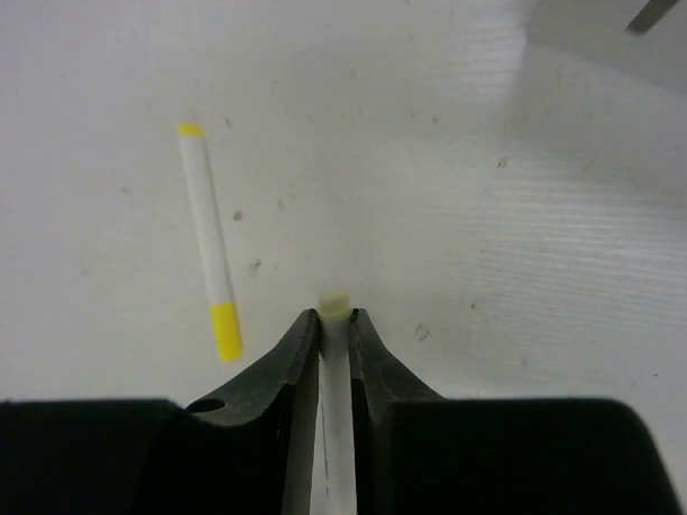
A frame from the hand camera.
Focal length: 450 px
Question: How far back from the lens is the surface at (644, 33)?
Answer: roughly 170 millimetres

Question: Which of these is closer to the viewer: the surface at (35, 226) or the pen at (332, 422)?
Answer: the pen at (332, 422)

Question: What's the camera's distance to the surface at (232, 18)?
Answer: roughly 220 millimetres

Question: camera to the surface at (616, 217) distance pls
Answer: roughly 182 millimetres

